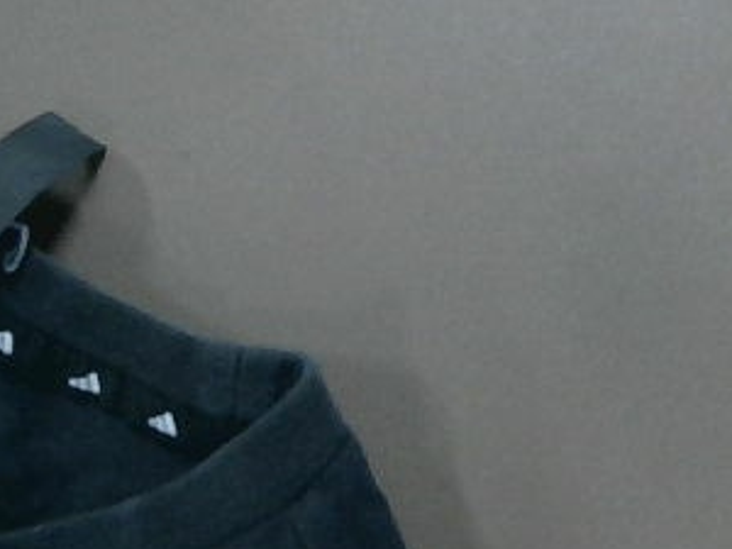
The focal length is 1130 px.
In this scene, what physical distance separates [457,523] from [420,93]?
86 mm

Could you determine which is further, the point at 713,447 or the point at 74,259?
the point at 74,259

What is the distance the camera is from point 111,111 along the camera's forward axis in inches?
9.52

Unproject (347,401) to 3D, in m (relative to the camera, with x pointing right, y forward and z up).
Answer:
(-0.004, 0.227, -0.025)

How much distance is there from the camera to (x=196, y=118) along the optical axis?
238 millimetres

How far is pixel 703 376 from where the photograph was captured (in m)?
0.217

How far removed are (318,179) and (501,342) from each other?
0.164 feet

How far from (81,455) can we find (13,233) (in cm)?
4.8

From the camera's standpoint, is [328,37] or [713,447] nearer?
[713,447]

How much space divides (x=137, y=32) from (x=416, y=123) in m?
0.065

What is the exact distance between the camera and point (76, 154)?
0.766ft

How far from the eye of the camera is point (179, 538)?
215 millimetres

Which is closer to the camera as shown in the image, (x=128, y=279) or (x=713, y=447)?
(x=713, y=447)

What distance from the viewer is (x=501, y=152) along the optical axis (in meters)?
0.228

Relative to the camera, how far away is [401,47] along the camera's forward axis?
0.233 m

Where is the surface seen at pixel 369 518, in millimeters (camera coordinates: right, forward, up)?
(1, 212, -45)

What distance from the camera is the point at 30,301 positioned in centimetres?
22.8

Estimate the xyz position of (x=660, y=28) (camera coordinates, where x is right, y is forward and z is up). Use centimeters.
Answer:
(5.8, 22.6, 4.9)

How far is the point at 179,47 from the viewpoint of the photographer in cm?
24.1

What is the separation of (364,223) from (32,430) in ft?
0.265

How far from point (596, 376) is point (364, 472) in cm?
4.8
